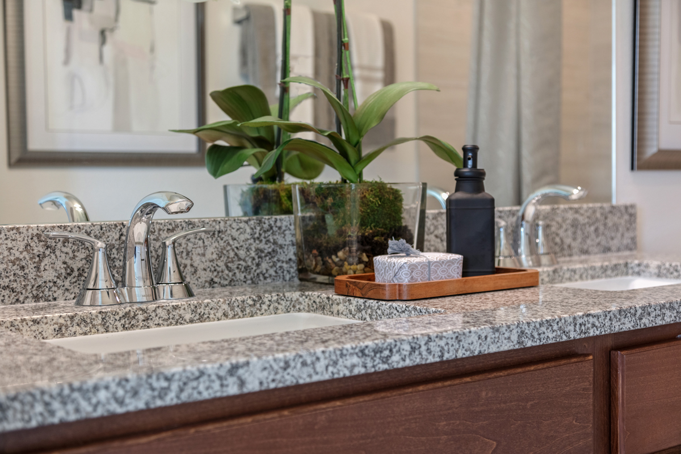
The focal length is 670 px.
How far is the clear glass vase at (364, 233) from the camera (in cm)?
104.5
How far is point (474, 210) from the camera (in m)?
1.035
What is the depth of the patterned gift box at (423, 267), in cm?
94.3
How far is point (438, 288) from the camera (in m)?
0.963
